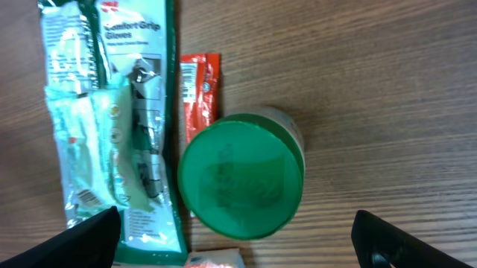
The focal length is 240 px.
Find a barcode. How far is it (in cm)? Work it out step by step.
Location: (188, 67)
Edge pixels: (188, 63), (188, 102)
Size in pixels = 102 − 63 = 39 px
Actual size ≈ 3.2 cm
Depth = focal length × actual size ÷ size in pixels = 240 × 3.2 ÷ 39 = 19.7 cm
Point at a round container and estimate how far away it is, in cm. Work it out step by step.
Location: (242, 164)
Edge pixels: (178, 173), (304, 173)
Size in pixels = 304 − 178 = 126 px
Actual size ≈ 6.6 cm
Depth = focal length × actual size ÷ size in pixels = 240 × 6.6 ÷ 126 = 12.6 cm
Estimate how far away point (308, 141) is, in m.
0.19
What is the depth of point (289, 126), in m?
0.15
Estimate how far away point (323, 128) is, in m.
0.19
